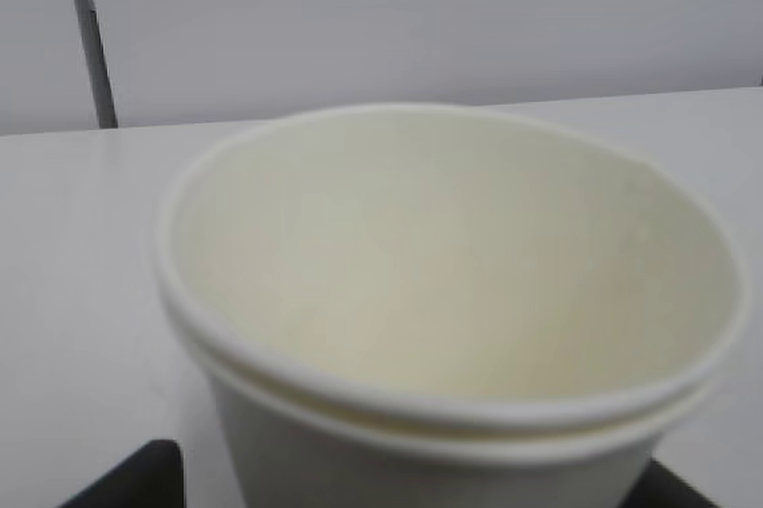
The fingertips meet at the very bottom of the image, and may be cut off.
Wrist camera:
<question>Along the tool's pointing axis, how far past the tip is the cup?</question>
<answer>2.3 cm</answer>
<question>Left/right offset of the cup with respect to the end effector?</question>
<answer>1.0 cm right</answer>
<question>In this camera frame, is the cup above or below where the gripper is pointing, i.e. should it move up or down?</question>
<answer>up</answer>
